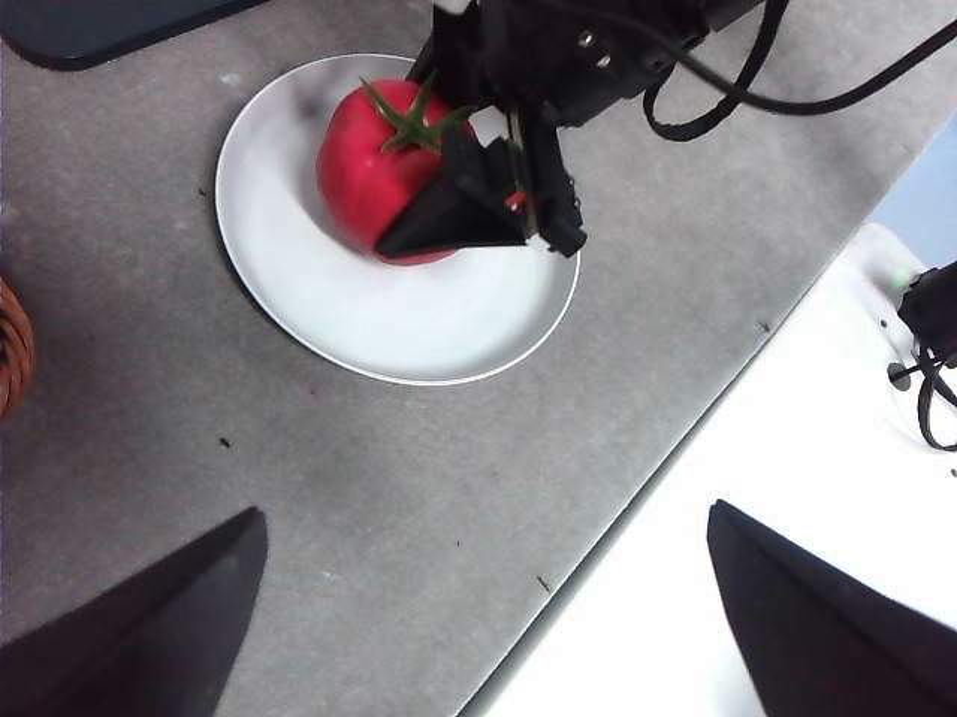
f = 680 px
Prompt: What forward distance along the gripper's pointing direction separates the fingertips from the wicker basket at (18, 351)? (Unit: inches) Tell me briefly.
Response: About 4.2 inches.

Prompt: What lateral offset separates the wicker basket from the gripper's fingertips? (Unit: inches) Tell me briefly.
Response: About 6.1 inches left, I think.

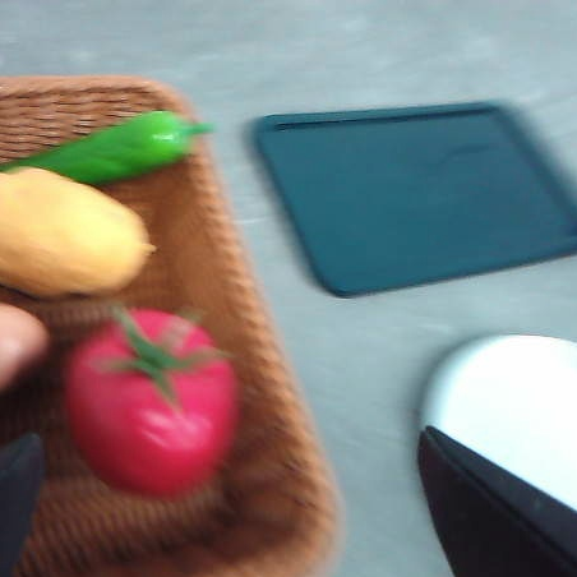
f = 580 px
Prompt: What forward distance along the gripper's pointing direction separates the fingertips from the wicker basket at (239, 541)? (Unit: inches) Tell me briefly.
Response: About 4.2 inches.

Prompt: What lateral offset separates the green pepper from the gripper's fingertips? (Unit: inches) Tell me briefly.
Response: About 1.8 inches left, I think.

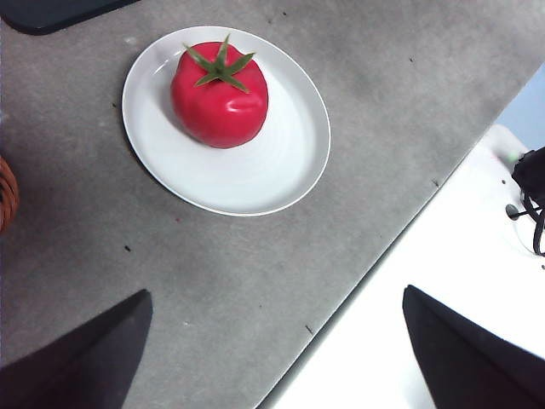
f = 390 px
Prompt: What forward distance along the gripper's pointing direction separates the fingertips from the wicker basket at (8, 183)? (Unit: inches) Tell me briefly.
Response: About 4.3 inches.

Prompt: What lateral offset separates the wicker basket from the gripper's fingertips? (Unit: inches) Tell me briefly.
Response: About 6.2 inches left, I think.

